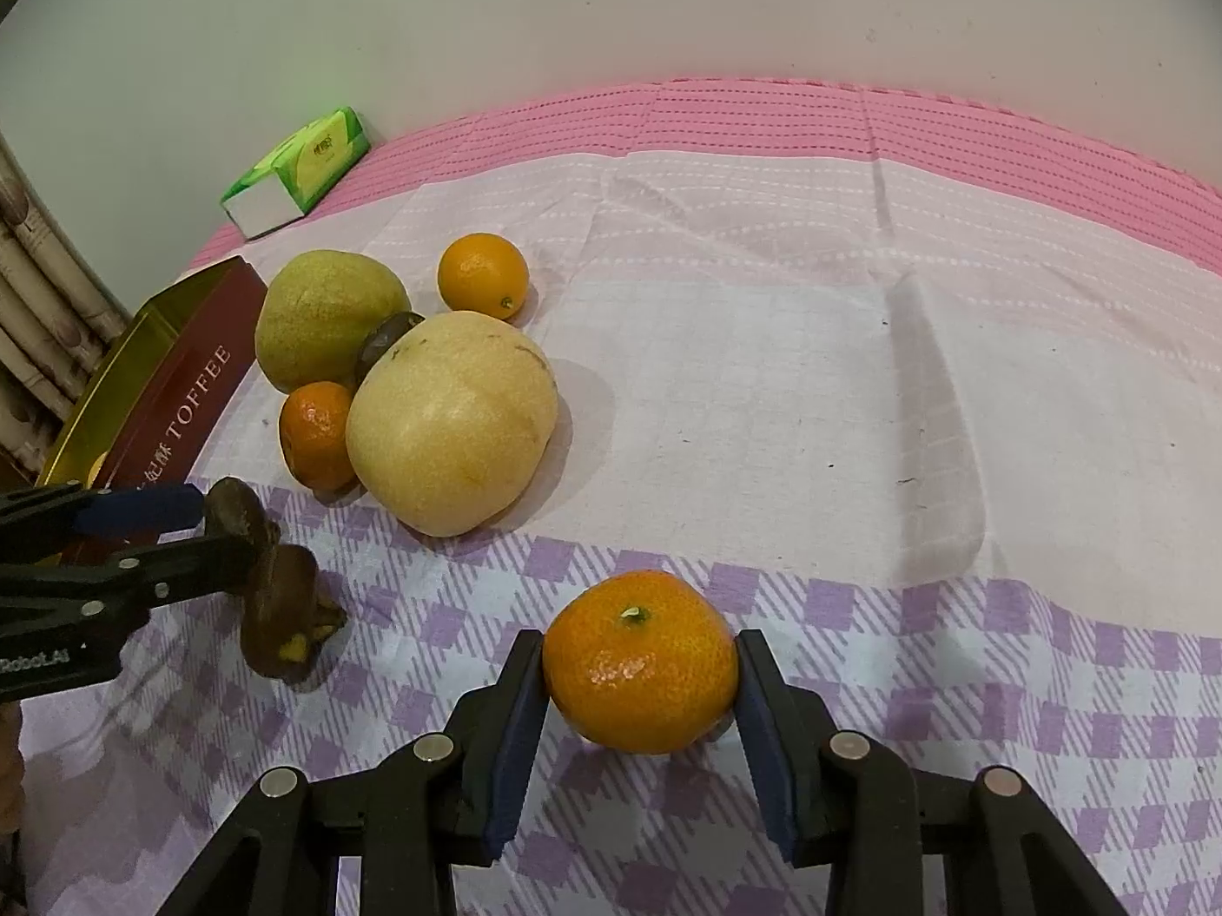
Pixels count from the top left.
Out of the orange located at (638, 654) and the fruit located at (450, 423), which is larger in reality? The fruit
Relative to the orange located at (638, 654), which way is the fruit located at (450, 423) in the photo: right or left? Left
Judging by the image, which way, down or up, should the fruit located at (450, 423) go to reach the orange located at (638, 654)? Down
